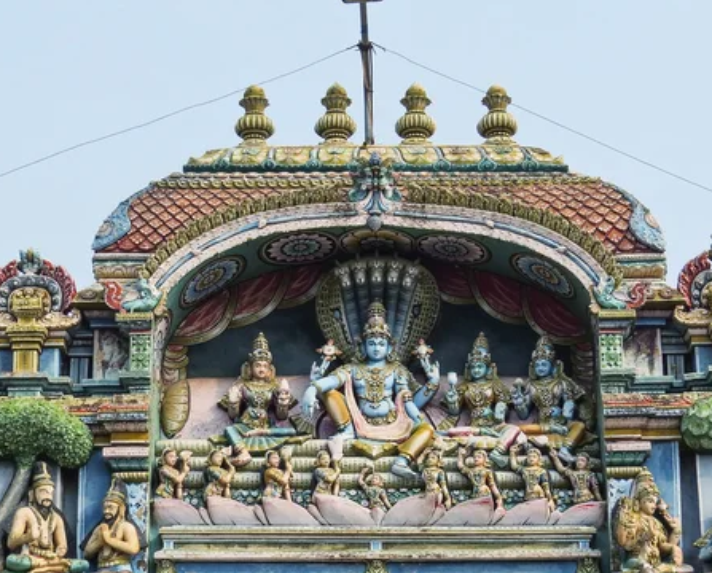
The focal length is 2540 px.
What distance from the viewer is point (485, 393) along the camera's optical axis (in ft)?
65.0

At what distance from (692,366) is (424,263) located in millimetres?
2371

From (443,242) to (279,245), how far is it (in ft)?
4.27

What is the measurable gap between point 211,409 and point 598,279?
322cm

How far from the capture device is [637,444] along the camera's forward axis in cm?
1906

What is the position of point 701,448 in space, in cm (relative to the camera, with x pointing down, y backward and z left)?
(121, -1901, -259)

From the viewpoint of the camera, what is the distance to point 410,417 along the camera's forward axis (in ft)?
64.9

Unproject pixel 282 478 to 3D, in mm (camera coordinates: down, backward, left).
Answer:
(1448, -19134, 553)

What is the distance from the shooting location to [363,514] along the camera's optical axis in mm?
18973

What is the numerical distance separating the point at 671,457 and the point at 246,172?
14.2 feet

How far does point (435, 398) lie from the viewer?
65.9 feet

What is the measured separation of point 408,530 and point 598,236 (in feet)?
9.57

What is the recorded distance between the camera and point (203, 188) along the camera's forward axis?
67.7 feet

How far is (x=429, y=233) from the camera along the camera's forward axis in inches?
787

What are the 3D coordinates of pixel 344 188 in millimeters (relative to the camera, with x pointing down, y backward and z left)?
(-772, -19984, 88)

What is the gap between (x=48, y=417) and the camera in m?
18.9

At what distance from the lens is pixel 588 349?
2009 centimetres

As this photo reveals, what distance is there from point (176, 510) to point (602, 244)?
12.8ft
